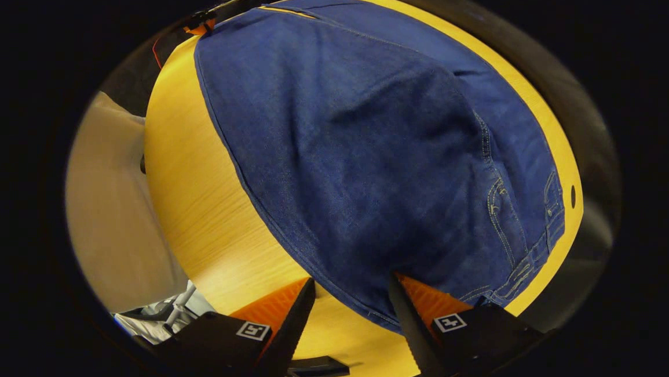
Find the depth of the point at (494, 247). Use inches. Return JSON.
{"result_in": 4.3}

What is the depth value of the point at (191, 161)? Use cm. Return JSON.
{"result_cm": 13.5}

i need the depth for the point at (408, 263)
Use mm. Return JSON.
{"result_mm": 118}

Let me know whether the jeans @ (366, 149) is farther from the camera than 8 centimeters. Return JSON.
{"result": true}

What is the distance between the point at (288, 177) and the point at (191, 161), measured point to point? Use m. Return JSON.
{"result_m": 0.106}

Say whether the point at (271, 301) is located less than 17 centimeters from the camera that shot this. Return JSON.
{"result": true}

